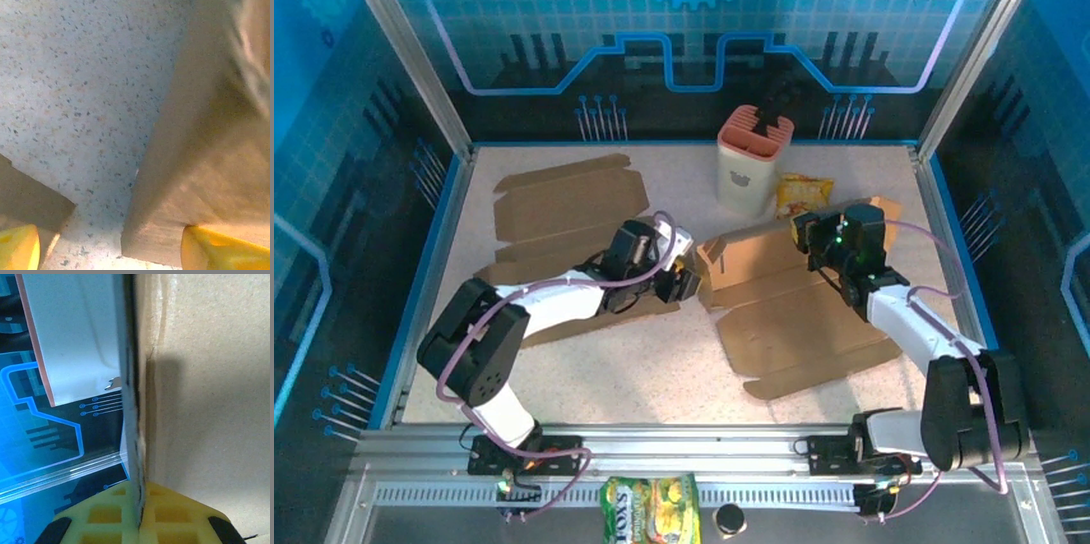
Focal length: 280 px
Quick one: the spot at (53, 138) or the spot at (203, 180), which is farther out from the camera?
the spot at (53, 138)

How far away from the viewer does the spot at (6, 37) sit?
208 mm

depth from camera for the spot at (128, 91)
221 mm

How long would a straight line from the spot at (6, 37) to the spot at (203, 180) be?
198 mm

Check if the spot at (131, 97) is closer to camera than the spot at (48, 143).
no

Depth estimate for the spot at (123, 123), please.
207 mm

